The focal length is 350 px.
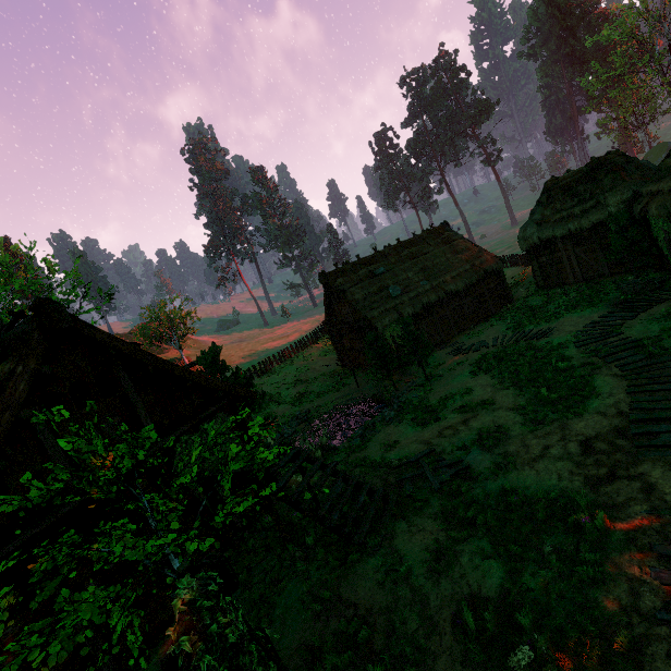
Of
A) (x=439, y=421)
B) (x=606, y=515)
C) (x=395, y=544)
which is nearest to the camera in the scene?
(x=606, y=515)

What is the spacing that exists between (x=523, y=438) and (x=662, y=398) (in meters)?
3.38

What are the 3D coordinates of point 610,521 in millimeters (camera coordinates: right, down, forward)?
(4831, 3259, 6140)

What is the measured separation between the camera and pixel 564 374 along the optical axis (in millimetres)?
11536

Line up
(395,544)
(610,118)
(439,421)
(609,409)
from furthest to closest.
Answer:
(610,118), (439,421), (609,409), (395,544)

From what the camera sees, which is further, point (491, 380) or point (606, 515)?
point (491, 380)

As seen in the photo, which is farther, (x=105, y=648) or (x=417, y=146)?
(x=417, y=146)

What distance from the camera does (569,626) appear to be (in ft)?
15.7

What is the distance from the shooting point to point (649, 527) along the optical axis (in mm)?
5782

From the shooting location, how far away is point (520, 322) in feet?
67.0

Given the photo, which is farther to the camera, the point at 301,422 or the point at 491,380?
the point at 301,422

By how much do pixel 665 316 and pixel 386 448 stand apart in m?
11.3

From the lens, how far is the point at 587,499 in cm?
629

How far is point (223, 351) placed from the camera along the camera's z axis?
181 ft

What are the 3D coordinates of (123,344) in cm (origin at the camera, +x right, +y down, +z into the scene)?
(-558, 24, 922)

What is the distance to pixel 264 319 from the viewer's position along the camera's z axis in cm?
7268

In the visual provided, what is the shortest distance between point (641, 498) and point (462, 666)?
4.27 meters

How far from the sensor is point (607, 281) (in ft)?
63.4

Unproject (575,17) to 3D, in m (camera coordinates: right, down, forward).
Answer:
(39.75, -52.62, 56.79)

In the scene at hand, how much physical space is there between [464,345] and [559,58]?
74839mm

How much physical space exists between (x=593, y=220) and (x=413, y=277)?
1072cm

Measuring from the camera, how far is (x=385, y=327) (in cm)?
2249

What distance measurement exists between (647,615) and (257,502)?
9839 mm
